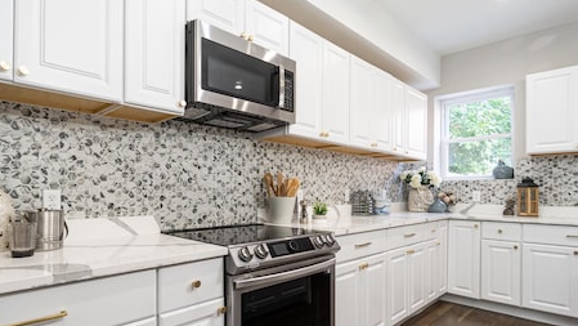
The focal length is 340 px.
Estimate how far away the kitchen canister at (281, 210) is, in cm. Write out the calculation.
Edges: (267, 210), (294, 210)
Real span ≈ 19.4 cm
Apparent span = 294 - 267 = 27 px
Depth = focal length × real span / apparent span = 340 × 19.4 / 27 = 244.3 cm
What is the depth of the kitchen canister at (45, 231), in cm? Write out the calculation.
Edges: (26, 218), (65, 218)
Real span ≈ 16.2 cm
Apparent span = 65 - 26 = 39 px
Depth = focal length × real span / apparent span = 340 × 16.2 / 39 = 141.2 cm
